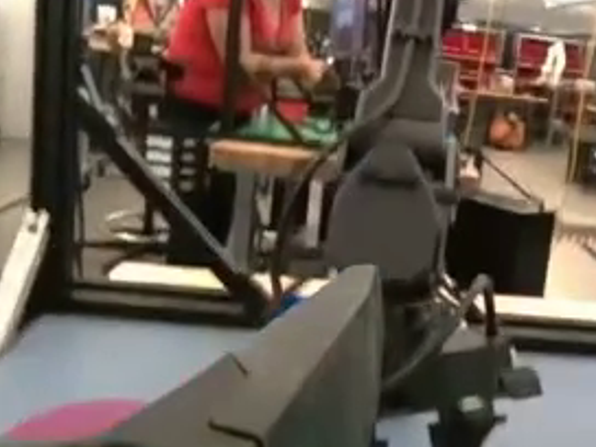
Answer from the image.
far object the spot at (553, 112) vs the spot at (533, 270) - The spot at (553, 112)
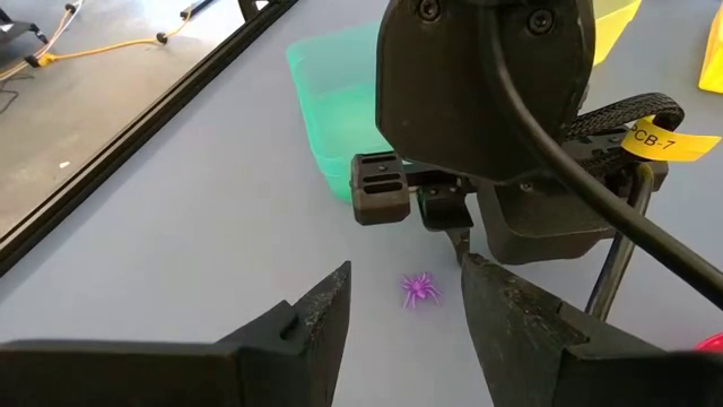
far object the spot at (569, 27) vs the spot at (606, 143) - The spot at (606, 143)
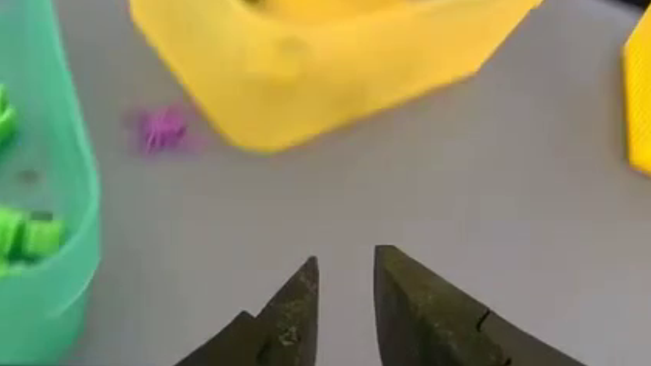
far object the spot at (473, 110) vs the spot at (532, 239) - The spot at (473, 110)
